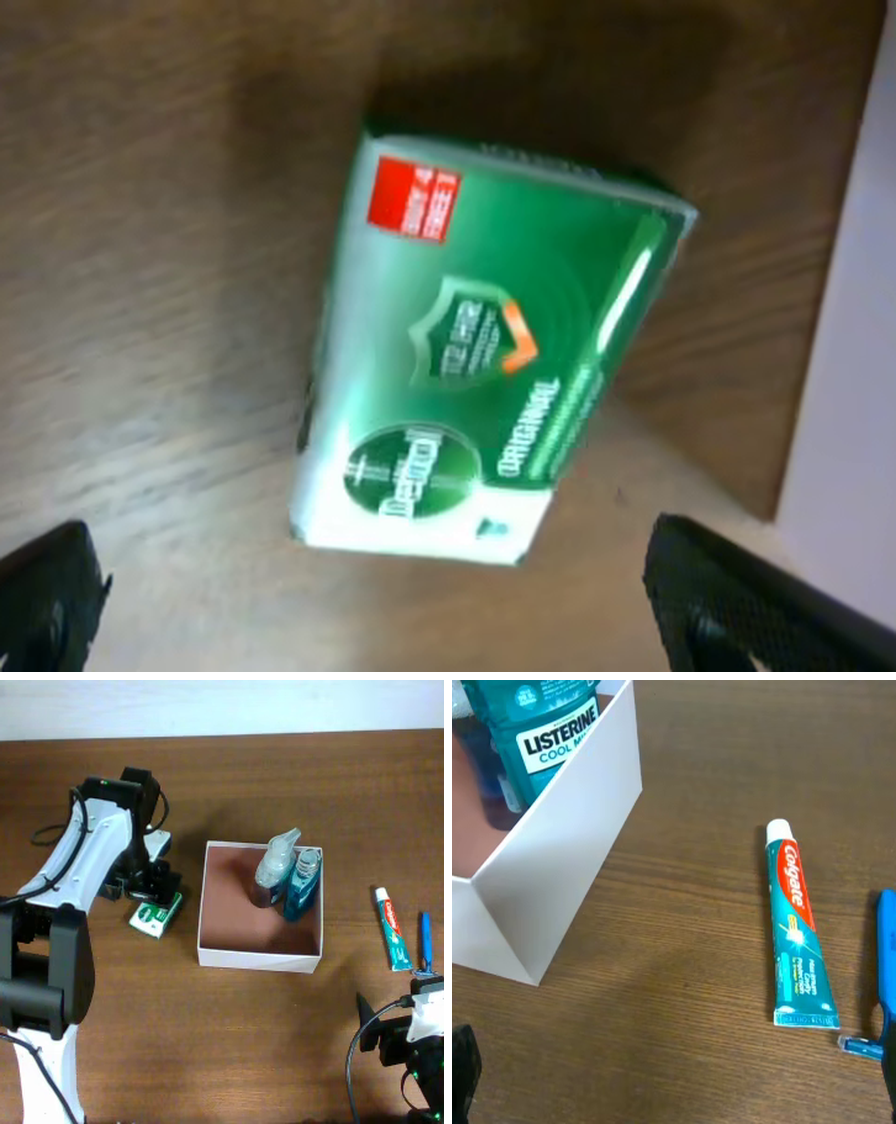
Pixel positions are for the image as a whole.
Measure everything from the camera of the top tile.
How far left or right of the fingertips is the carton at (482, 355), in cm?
Right 1.8 centimetres

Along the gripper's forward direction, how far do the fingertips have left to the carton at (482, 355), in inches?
~0.9 inches

